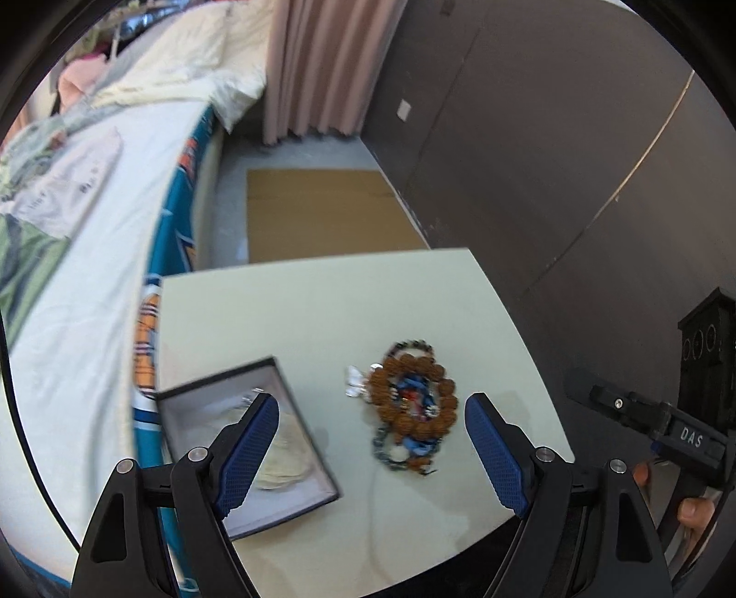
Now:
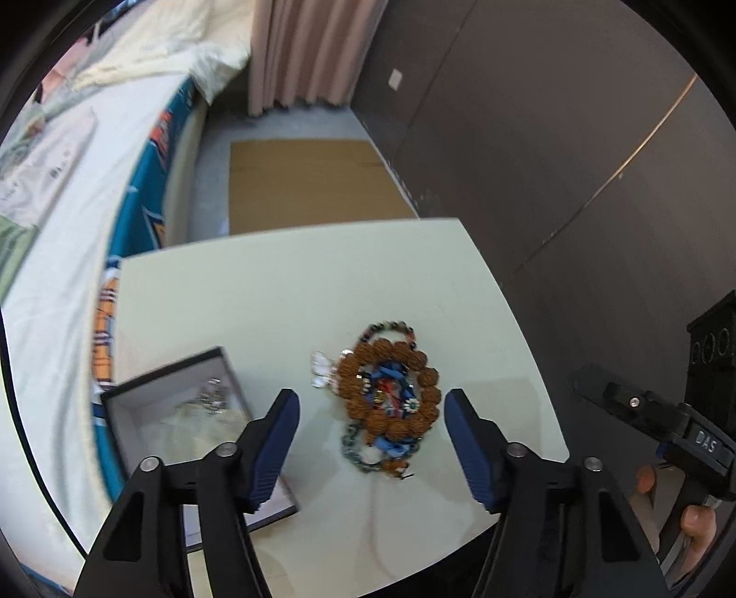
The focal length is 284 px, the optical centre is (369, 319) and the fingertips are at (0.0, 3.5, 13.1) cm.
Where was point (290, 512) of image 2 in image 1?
[332, 499]
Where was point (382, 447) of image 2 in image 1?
[409, 446]
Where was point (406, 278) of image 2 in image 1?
[424, 302]
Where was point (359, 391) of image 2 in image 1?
[389, 397]
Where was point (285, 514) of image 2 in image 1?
[328, 500]
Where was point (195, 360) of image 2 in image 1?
[246, 369]
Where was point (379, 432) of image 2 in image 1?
[407, 432]
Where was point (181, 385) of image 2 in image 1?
[230, 391]
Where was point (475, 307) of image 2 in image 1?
[485, 327]
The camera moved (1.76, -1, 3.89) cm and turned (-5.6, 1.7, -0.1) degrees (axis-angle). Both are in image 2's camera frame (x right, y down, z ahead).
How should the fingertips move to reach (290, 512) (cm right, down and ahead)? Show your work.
Same point in image 1: (332, 499)
Lens distortion: too large to triangulate
Depth by eye: about 13.4 cm
Right of the camera: about -4.7 cm
Down from the camera: about 11.4 cm
Offset = (right, down, depth) - fingertips = (-4.7, 11.4, 13.4) - (0.0, 3.5, 13.1) = (-4.7, 7.9, 0.3) cm
Between the fingers? no
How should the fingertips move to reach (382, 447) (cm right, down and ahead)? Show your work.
Same point in image 1: (409, 446)
Lens distortion: small
With the camera's turn undone = (409, 446) rotated by (5.6, -1.7, 0.1) degrees = (399, 414)
Parallax in y = 414 - 447 = -33 px
Pixels from centre = 414 - 319 = 95 px
Depth = (focal length * move down - pixels from centre * move ahead) / parallax = (284 * (-1) - 95 * 3.89) / (-33) = (-284 - 369.55) / (-33) = -653.55 / (-33) = 19.8 cm
Right of the camera: about 1.0 cm
Down from the camera: about 9.6 cm
Offset = (right, down, depth) - fingertips = (1.0, 9.6, 19.8) - (0.0, 3.5, 13.1) = (1.0, 6.1, 6.7) cm
Between the fingers? no
